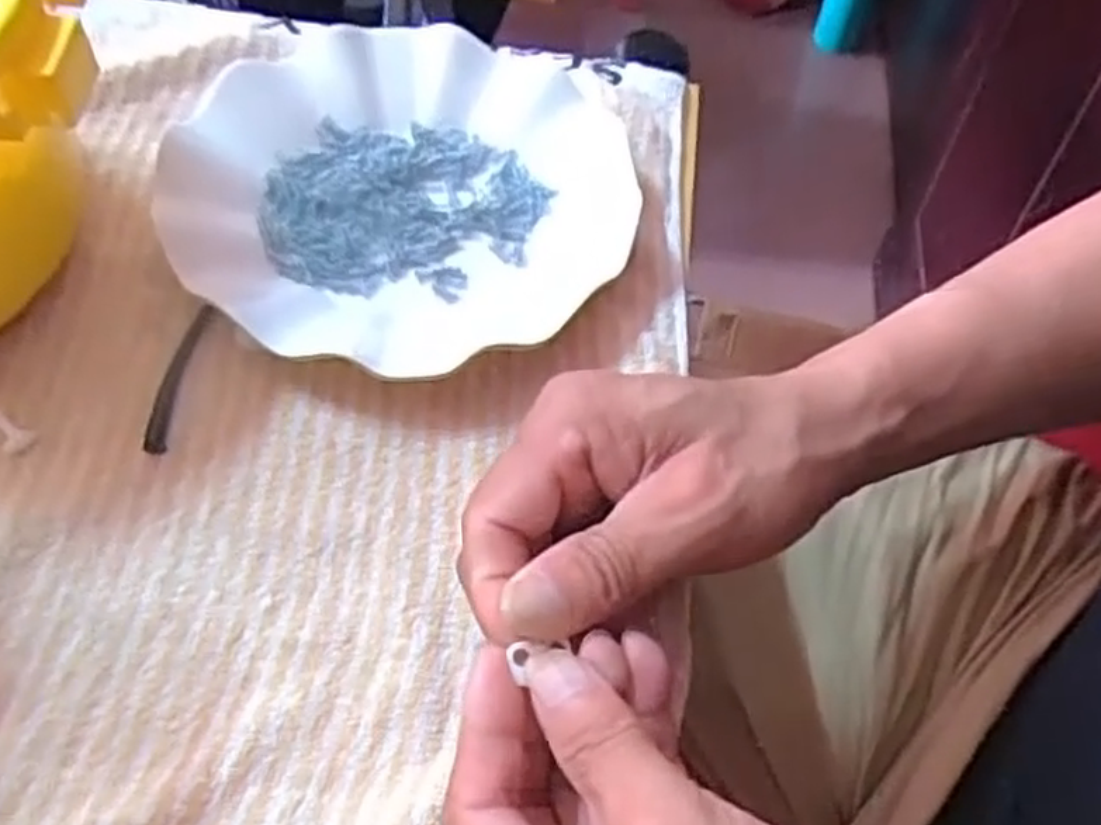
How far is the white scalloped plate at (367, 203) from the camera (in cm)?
41.0
